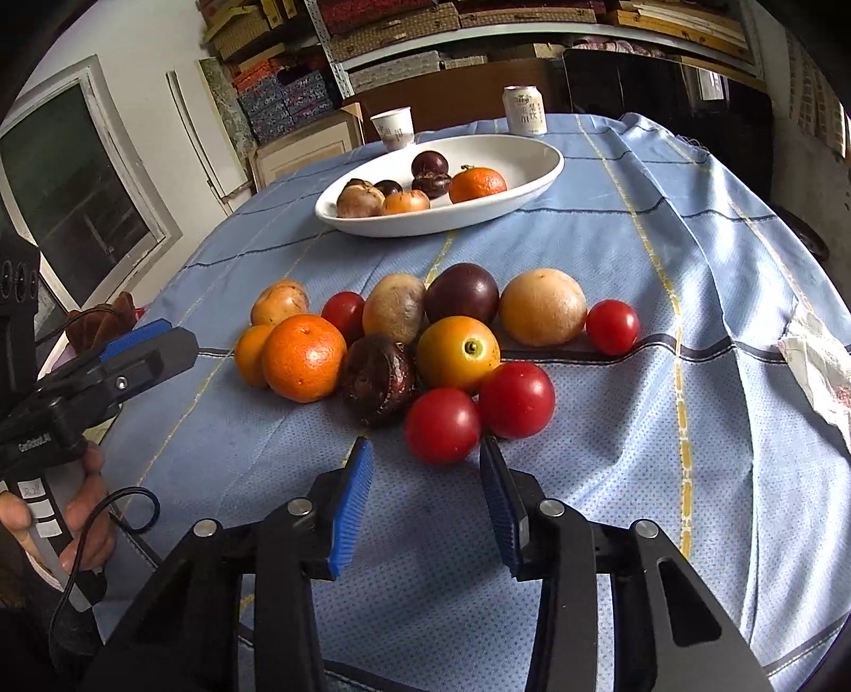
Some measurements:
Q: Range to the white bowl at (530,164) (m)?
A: 0.296 meters.
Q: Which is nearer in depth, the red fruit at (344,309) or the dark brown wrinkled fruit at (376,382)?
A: Closer: the dark brown wrinkled fruit
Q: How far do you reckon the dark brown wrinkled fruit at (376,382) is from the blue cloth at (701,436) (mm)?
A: Looks like 150 millimeters.
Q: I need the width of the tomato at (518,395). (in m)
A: Around 0.030 meters across.
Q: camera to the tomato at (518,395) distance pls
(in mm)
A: The depth is 118 millimeters.
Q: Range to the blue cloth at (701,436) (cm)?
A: I'd say 10.4 centimeters.
